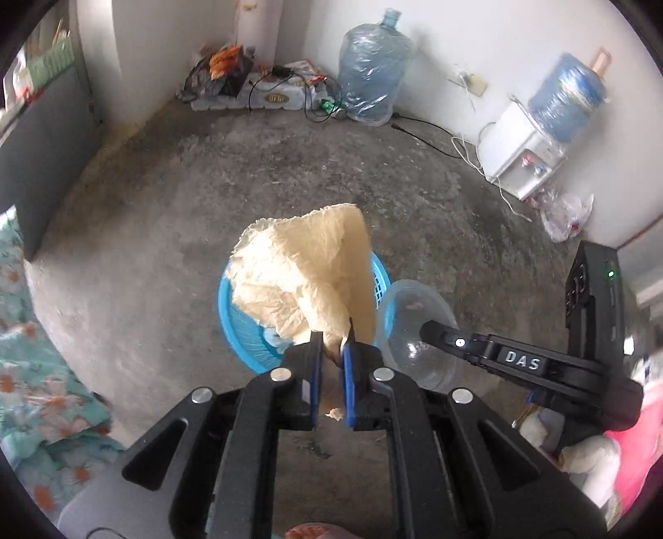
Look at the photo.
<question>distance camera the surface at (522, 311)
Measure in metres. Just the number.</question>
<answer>0.715</answer>
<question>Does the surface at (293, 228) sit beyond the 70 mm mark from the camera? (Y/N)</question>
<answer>Y</answer>
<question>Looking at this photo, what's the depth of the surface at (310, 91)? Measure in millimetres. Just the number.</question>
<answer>806</answer>
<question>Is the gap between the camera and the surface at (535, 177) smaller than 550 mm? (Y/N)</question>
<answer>N</answer>
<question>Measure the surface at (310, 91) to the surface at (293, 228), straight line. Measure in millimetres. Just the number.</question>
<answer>929</answer>
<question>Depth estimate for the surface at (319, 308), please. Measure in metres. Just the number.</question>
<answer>0.106</answer>
